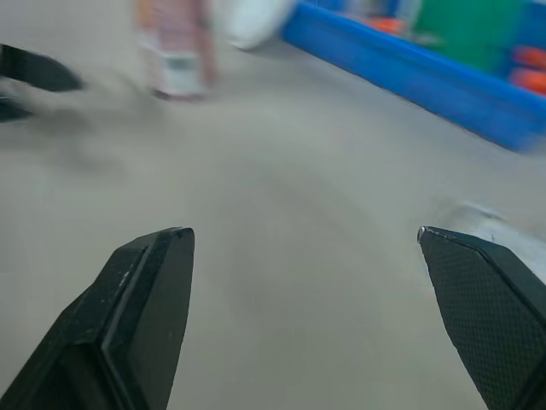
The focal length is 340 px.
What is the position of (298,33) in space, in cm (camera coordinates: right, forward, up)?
(3.1, 44.9, 23.2)

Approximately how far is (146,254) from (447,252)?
0.074m

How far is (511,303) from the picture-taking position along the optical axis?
6.3 centimetres

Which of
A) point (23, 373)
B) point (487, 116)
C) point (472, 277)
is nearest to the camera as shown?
point (23, 373)

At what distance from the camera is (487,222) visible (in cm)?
25.5

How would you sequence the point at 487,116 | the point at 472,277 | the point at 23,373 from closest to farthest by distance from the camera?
1. the point at 23,373
2. the point at 472,277
3. the point at 487,116

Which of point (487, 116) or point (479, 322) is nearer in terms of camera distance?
point (479, 322)

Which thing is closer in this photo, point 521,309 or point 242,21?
point 521,309

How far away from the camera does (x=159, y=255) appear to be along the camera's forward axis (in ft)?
0.235

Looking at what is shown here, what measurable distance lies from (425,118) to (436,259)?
0.324m

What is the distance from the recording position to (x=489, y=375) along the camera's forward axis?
0.225ft

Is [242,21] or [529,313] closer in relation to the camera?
[529,313]

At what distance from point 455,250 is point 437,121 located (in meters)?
0.333

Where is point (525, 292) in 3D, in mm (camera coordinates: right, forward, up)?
(47, 62, -16)

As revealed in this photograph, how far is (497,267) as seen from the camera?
69 mm

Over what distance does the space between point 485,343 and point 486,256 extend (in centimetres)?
1.8

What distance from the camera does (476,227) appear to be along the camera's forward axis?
250 mm

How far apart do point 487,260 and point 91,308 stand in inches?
3.13

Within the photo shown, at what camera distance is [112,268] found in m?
0.067

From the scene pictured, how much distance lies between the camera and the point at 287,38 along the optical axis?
46.6 cm

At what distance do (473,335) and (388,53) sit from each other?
0.389m

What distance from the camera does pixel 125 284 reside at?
0.208 ft

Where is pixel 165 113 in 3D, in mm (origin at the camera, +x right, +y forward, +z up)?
(-109, 330, 92)
